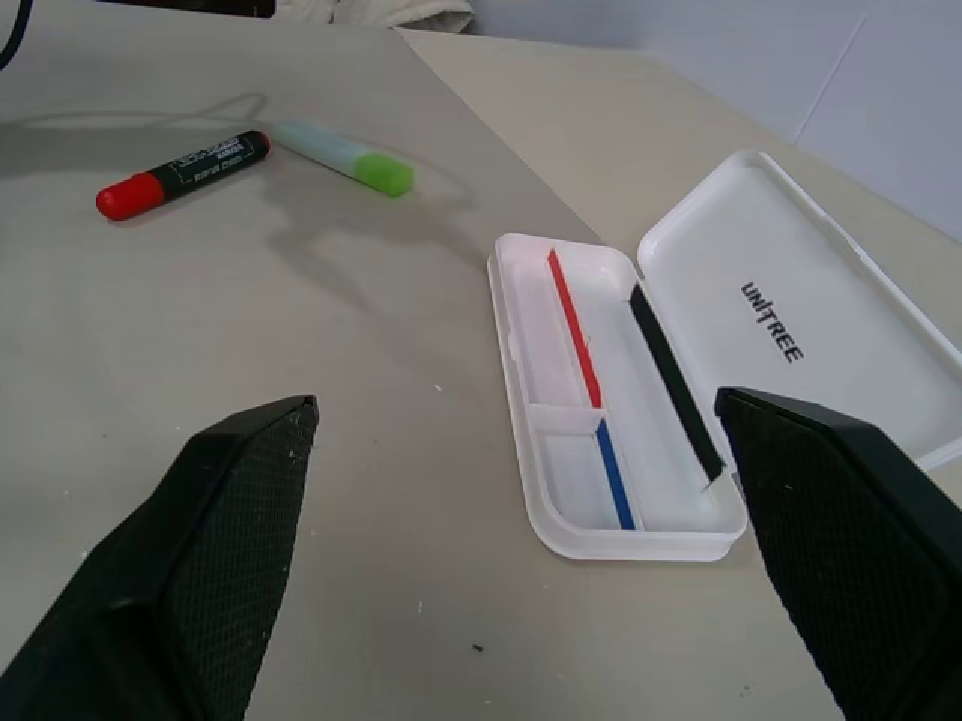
Measured across, the green highlighter comes to 1 inch.
In the comparison between the green highlighter and the red marker, the closer to the camera is the red marker.
